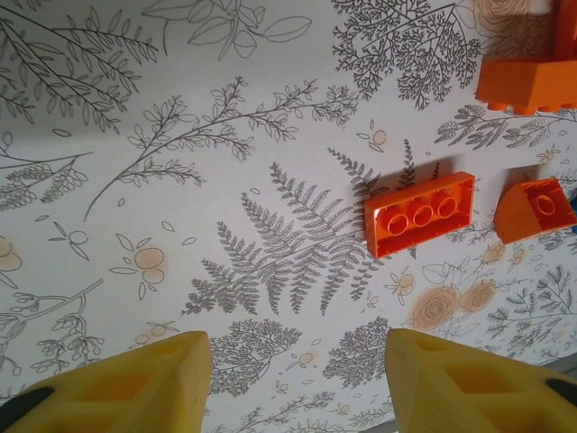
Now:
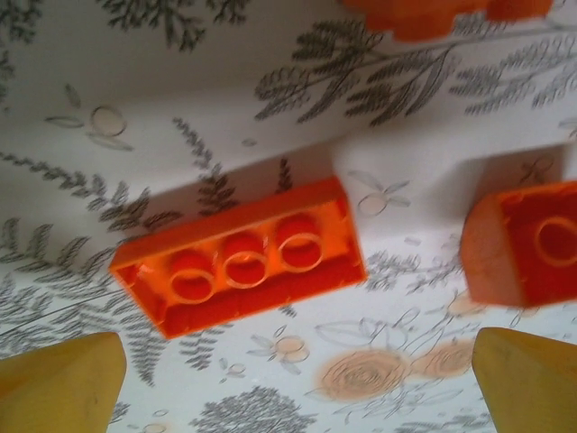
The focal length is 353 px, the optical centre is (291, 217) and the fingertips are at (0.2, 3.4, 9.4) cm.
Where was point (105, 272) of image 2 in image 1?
[340, 222]
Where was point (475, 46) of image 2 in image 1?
[514, 119]
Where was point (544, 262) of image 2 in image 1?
[542, 213]
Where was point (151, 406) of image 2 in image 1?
[313, 335]
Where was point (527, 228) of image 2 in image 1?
[533, 199]
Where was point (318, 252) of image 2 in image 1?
[453, 208]
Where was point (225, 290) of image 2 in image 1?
[410, 228]
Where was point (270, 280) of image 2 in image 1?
[430, 223]
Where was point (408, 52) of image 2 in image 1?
[492, 119]
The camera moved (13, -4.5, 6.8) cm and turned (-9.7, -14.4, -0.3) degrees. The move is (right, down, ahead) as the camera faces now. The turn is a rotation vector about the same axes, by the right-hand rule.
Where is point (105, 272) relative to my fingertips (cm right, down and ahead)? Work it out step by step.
In image 1: (340, 222)
Lens distortion: small
With the camera's turn undone = (340, 222) rotated by (9.7, 14.4, 0.3) degrees = (437, 160)
Shift in x = 437 - 105 = 332 px
Pixels from centre = 437 - 291 = 146 px
Depth = (focal length · move right - pixels from centre · move ahead) / shift = (353 · 13 - 146 · 6.8) / 332 = (4589 - 992.8) / 332 = 3596.2 / 332 = 10.8 cm
Right of the camera = (x - centre x) · depth / focal length = (105 - 291) · 10.8 / 353 = -5.7 cm
Down from the camera = (y - centre y) · depth / focal length = (272 - 217) · 10.8 / 353 = 1.7 cm
Offset = (right, down, depth) - fingertips = (-5.7, 1.7, 10.8) - (0.2, 3.4, 9.4) = (-5.9, -1.7, 1.4) cm
Between the fingers? no
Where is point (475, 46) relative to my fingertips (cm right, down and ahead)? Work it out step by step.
In image 1: (514, 119)
Lens distortion: small
With the camera's turn undone = (514, 119) rotated by (9.7, 14.4, 0.3) degrees = (693, 18)
Shift in x = 693 - 475 = 218 px
Pixels from centre = 693 - 291 = 402 px
Depth = (focal length · move right - pixels from centre · move ahead) / shift = (353 · 13 - 402 · 6.8) / 218 = (4589 - 2733.6) / 218 = 1855.4 / 218 = 8.5 cm
Right of the camera = (x - centre x) · depth / focal length = (475 - 291) · 8.5 / 353 = 4.4 cm
Down from the camera = (y - centre y) · depth / focal length = (46 - 217) · 8.5 / 353 = -4.1 cm
Offset = (right, down, depth) - fingertips = (4.4, -4.1, 8.5) - (0.2, 3.4, 9.4) = (4.2, -7.5, -0.9) cm
Between the fingers? no
